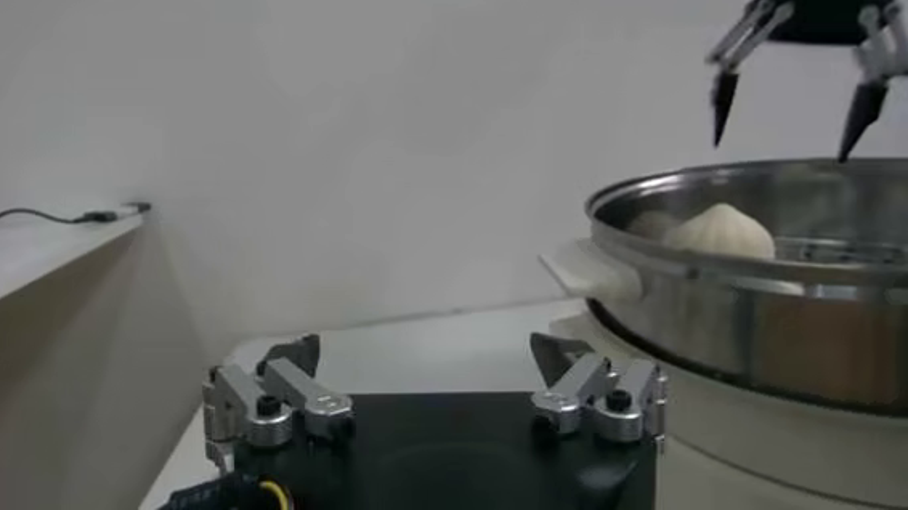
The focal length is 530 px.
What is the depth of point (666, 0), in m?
0.684
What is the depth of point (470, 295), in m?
0.776
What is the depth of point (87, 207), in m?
0.725
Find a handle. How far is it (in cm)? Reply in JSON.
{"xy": [592, 275], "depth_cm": 33.4}
